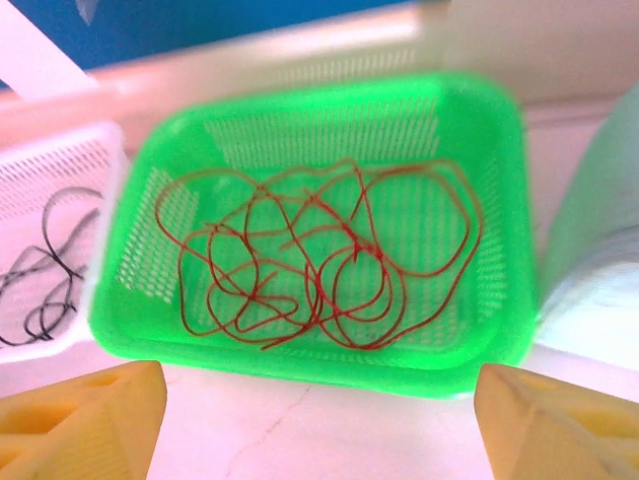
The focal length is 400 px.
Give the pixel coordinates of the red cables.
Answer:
(317, 264)

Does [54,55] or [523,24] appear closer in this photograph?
[523,24]

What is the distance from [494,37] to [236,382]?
0.409m

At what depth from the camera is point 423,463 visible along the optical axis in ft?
1.039

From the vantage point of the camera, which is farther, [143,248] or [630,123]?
[143,248]

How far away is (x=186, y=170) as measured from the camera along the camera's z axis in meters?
0.459

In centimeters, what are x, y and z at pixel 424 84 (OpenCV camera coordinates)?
(9.2, -13.6, 34.8)

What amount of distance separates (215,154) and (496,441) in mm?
436

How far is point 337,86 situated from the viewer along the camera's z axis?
1.233 feet

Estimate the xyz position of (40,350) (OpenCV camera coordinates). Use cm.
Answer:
(-25.0, 9.9, 35.0)

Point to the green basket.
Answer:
(298,376)

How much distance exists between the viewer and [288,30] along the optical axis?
386 mm

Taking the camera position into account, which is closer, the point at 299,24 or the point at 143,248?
the point at 299,24

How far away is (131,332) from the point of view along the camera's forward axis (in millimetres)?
362

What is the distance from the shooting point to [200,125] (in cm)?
43.2

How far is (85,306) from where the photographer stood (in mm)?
356

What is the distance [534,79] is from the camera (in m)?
0.406

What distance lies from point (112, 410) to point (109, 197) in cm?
38.0

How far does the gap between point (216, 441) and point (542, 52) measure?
481 mm
